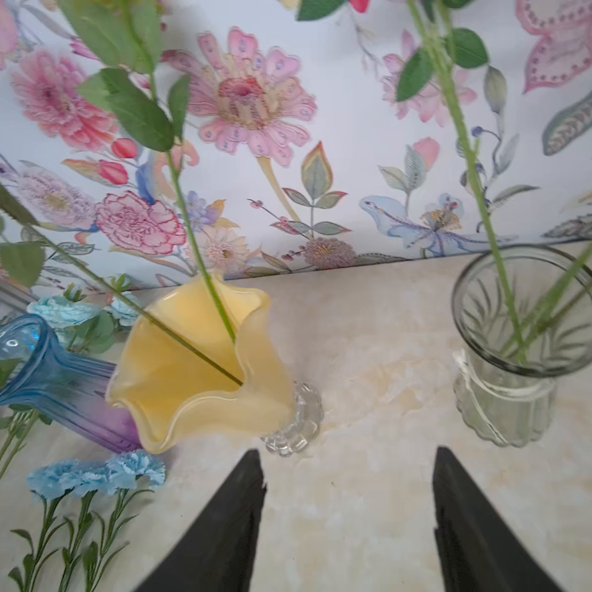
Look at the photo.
(1) In the image, which vertical direction moves the gripper toward the stem at column 263, row 159?
Solution: Up
(2) The stem at column 263, row 159 moves left: farther from gripper?
Solution: Yes
(3) If you had to move the yellow vase at column 197, row 403 by hand to line it up with the gripper, which sideways direction in the image would you move it?
Solution: Right
(4) To bring the stem at column 263, row 159 over to the yellow vase at column 197, row 403, does the robot need to move it down or up in the image?
Solution: Down
